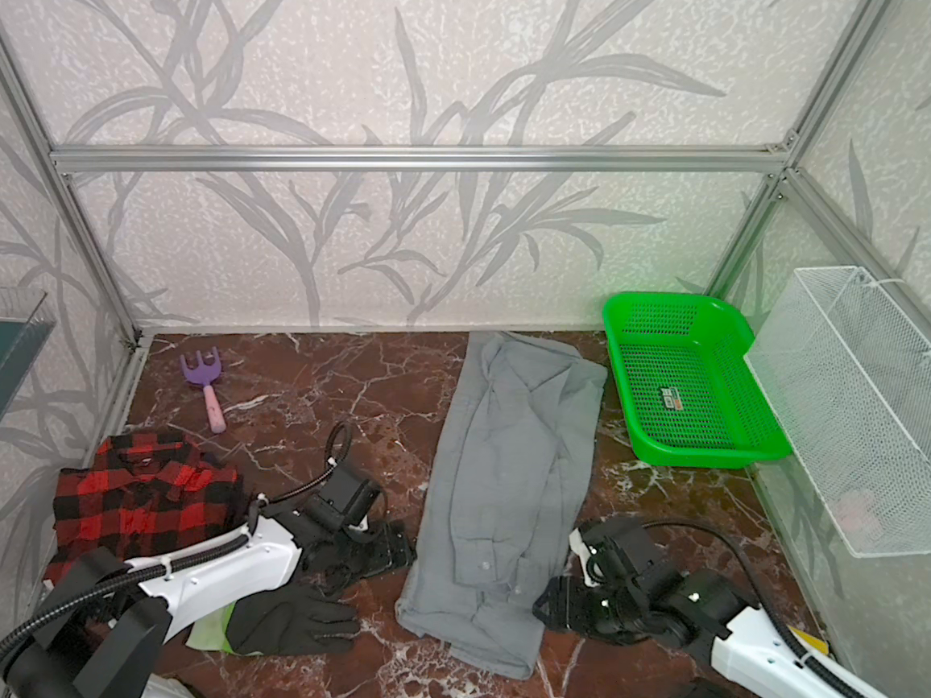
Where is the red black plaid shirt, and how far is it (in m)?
(161, 485), 0.927 m
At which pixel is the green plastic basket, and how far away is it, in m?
(692, 391), 1.144 m
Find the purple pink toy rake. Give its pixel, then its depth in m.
(204, 373), 1.175 m
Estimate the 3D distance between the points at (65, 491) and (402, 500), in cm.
52.6
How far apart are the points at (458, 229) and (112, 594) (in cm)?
85.4
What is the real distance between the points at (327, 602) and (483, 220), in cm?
71.6
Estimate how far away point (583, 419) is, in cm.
110.3
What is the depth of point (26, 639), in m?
0.46
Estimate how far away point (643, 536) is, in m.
0.65
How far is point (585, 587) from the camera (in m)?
0.74
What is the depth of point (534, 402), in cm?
110.6
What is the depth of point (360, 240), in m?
1.12
